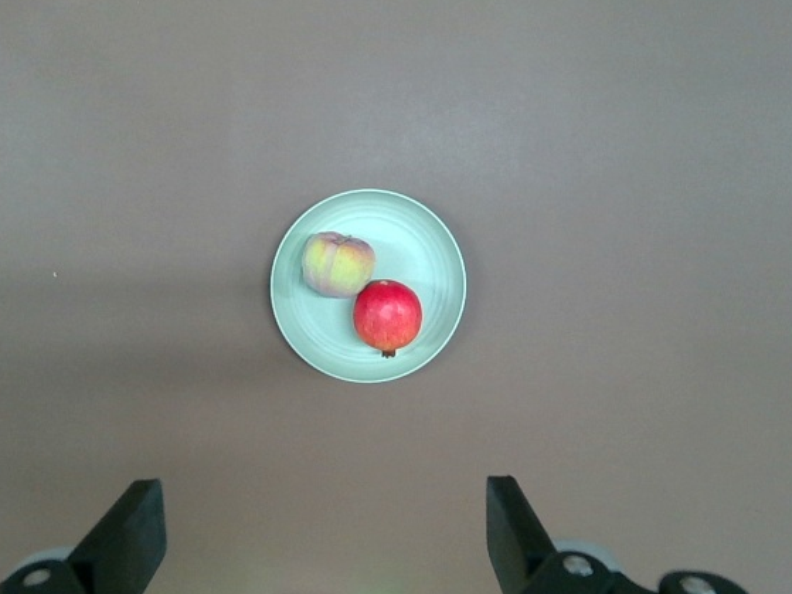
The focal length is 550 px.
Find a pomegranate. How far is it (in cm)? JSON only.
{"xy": [388, 306], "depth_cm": 58.6}
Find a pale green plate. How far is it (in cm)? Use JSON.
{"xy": [417, 250], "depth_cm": 64.0}
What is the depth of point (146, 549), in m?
0.137
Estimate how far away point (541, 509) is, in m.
0.696
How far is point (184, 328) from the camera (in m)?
0.648
